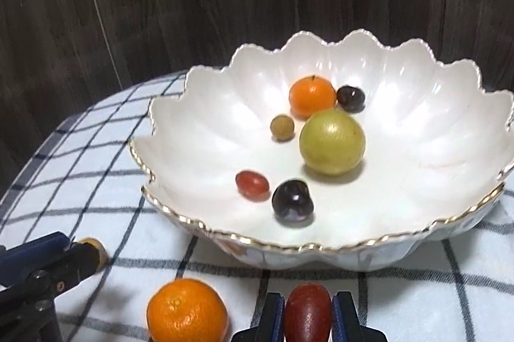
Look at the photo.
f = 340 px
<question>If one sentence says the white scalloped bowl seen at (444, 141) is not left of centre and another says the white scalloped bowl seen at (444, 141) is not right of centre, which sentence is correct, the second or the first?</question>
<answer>the first</answer>
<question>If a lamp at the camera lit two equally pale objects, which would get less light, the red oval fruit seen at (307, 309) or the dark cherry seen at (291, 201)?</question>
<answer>the dark cherry</answer>
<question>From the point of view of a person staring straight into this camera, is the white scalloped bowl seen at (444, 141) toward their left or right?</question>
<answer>left</answer>
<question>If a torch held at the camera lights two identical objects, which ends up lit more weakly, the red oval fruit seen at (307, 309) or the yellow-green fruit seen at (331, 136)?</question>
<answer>the yellow-green fruit</answer>
